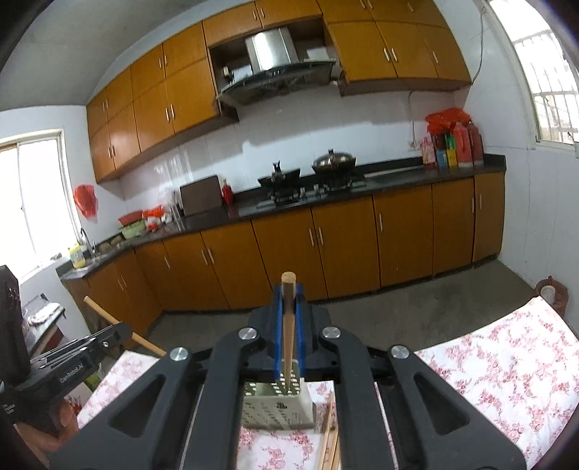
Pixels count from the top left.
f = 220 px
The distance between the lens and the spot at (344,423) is 0.04 m.
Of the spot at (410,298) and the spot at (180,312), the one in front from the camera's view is the spot at (410,298).
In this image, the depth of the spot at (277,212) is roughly 1.35 m.
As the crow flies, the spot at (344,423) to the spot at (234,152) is 2.00 m.
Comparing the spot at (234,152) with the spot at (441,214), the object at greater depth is the spot at (234,152).
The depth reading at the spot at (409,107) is 1.48 m.
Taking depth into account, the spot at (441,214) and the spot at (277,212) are 1.09 m apart.
